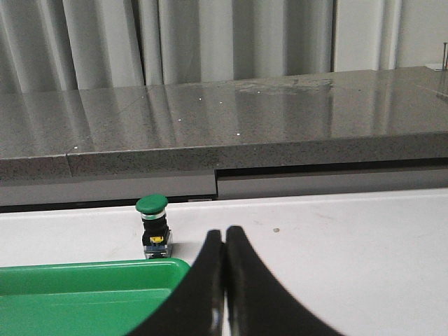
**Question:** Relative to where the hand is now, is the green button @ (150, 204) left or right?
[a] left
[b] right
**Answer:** a

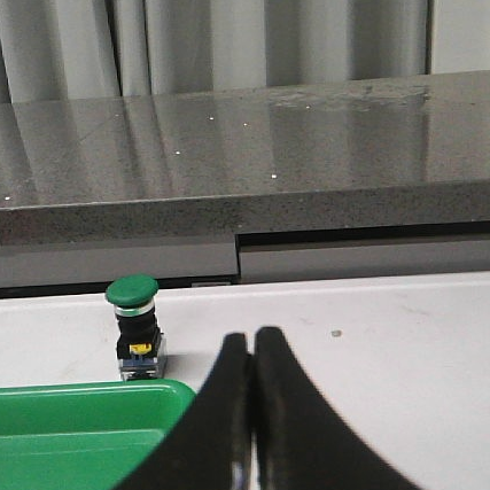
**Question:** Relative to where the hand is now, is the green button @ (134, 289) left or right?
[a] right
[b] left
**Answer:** b

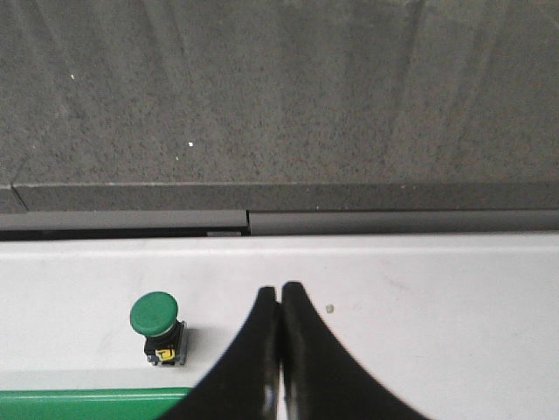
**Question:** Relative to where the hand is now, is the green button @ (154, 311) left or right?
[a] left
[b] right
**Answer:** a

